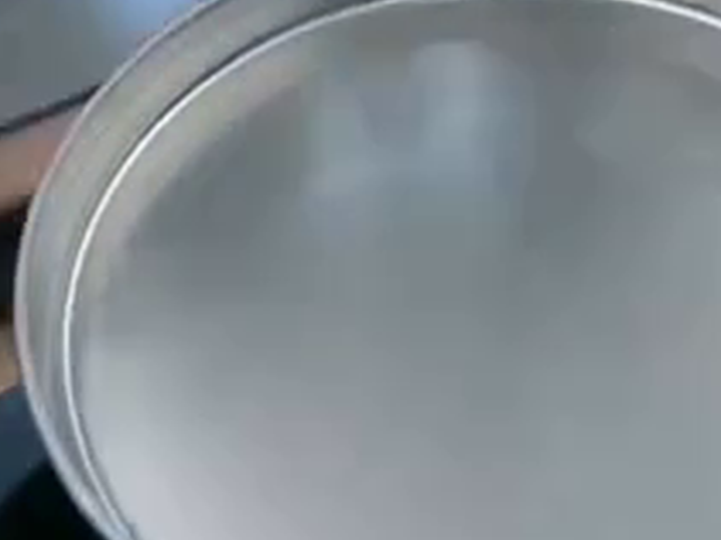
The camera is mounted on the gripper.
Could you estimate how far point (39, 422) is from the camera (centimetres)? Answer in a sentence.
From the viewpoint of this photo, point (39, 422) is 7.7 cm away.
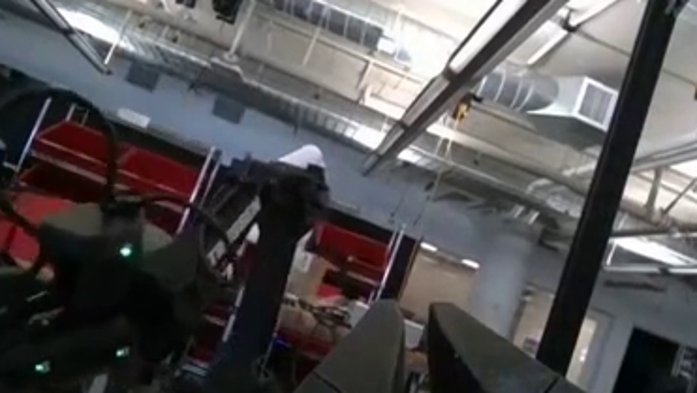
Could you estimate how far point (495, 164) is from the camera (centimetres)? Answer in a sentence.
From the viewpoint of this photo, point (495, 164) is 456.8 cm away.
